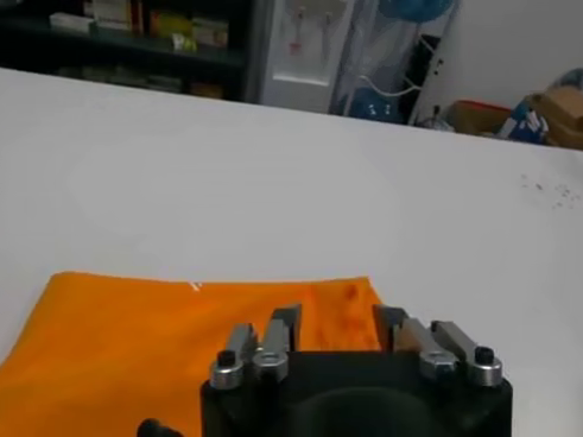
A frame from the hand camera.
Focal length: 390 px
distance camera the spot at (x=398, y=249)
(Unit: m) 0.432 m.
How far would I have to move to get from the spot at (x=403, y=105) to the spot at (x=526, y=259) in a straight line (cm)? Roughly 159.7 cm in a straight line.
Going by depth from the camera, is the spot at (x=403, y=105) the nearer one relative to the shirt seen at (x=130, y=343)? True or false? False.
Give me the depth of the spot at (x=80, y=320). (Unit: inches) That's 11.7 in.
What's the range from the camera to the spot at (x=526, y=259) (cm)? Maybe 45.9 cm.
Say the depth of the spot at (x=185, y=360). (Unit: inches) 11.3 in from the camera.
